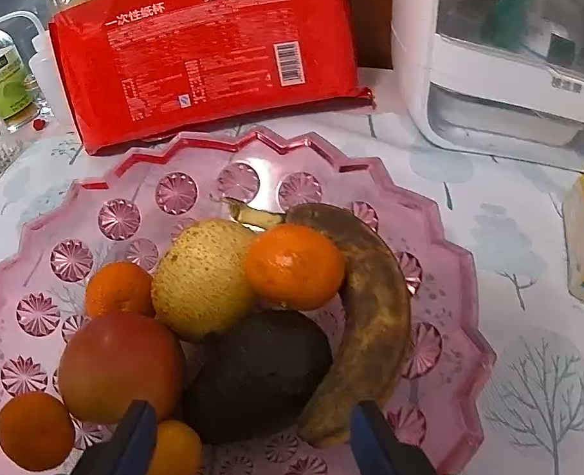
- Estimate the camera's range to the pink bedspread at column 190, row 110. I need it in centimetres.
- Pink bedspread not found.
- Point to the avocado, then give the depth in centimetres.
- column 258, row 377, 16.6 cm
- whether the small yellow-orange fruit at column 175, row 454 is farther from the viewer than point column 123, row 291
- No.
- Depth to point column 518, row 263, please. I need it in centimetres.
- 26.5 cm.
